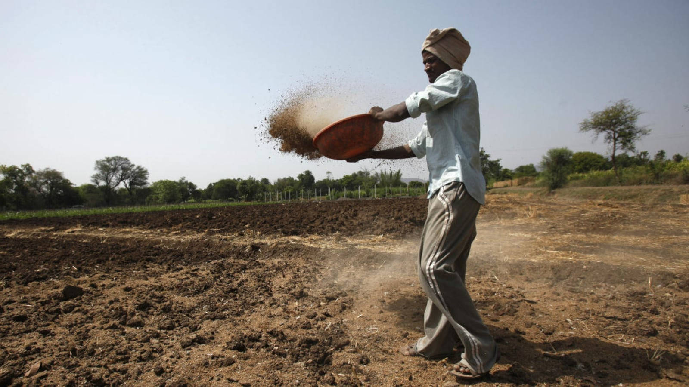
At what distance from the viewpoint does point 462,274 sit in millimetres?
2107

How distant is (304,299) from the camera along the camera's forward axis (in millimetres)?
3137

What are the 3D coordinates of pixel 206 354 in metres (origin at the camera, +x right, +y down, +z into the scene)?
(-0.83, 0.96, 2.22)

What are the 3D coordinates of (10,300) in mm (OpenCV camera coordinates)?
(-3013, 964, 3359)

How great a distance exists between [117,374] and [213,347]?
51 centimetres

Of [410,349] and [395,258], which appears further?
[395,258]

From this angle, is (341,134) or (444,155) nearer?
(444,155)

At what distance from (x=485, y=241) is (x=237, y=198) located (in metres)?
55.6

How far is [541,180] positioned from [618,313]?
28.1m

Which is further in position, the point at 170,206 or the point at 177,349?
the point at 170,206

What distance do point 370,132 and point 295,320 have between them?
4.72 ft

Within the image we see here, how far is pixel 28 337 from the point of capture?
8.32 ft

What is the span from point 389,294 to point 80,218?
17.8 meters

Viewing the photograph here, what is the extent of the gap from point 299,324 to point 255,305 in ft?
1.95

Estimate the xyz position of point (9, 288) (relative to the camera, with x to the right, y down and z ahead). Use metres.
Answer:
(-3.49, 0.99, 3.89)

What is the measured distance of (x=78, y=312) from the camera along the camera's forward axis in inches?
118

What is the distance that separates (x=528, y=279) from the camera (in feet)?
11.9

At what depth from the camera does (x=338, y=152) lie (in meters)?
2.56

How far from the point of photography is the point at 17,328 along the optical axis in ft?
8.77

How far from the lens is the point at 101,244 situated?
7168mm

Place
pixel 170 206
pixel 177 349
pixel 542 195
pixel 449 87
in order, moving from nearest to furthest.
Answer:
pixel 449 87 < pixel 177 349 < pixel 542 195 < pixel 170 206

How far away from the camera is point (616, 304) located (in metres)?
2.82

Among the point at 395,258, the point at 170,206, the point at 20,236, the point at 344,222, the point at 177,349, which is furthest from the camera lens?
the point at 170,206
